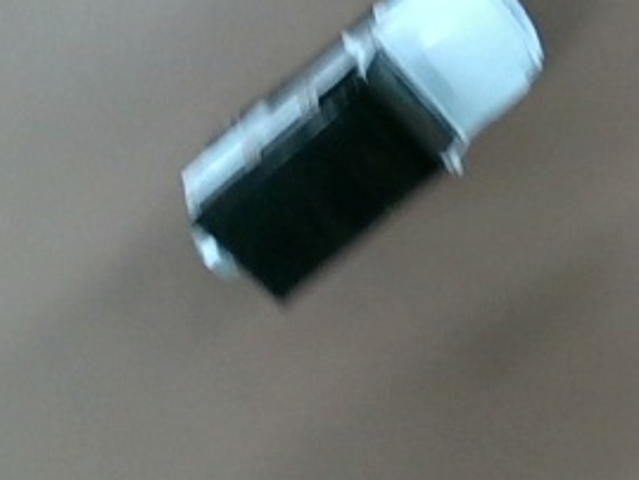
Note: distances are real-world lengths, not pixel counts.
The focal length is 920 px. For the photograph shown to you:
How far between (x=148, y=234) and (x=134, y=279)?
18 mm

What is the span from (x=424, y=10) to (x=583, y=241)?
11.2 cm

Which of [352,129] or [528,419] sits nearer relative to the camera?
[352,129]

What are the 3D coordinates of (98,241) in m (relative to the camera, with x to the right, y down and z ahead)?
(-0.075, 0.000, 0.343)

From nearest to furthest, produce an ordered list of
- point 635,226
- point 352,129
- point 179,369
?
point 352,129 < point 635,226 < point 179,369

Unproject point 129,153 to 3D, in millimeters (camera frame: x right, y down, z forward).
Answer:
(-63, -30, 330)

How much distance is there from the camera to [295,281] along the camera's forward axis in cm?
30.8

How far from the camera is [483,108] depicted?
0.992 feet

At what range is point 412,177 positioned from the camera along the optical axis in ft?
0.97

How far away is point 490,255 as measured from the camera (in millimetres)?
345

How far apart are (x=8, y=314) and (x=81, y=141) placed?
2.81 inches

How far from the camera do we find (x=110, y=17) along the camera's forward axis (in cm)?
31.2

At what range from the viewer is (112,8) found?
31.1 centimetres

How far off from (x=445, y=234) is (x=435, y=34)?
0.263 ft

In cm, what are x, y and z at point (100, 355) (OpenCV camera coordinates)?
(-7.8, 4.2, 36.1)

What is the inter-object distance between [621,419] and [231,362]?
16.0cm

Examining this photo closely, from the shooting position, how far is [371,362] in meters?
0.36

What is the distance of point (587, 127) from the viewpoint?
0.33 meters

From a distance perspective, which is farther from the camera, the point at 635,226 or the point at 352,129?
the point at 635,226

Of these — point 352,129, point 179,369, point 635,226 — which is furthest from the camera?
point 179,369

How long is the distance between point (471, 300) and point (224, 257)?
10.0 cm

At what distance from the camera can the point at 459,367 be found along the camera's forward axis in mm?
364

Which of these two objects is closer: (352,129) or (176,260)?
(352,129)
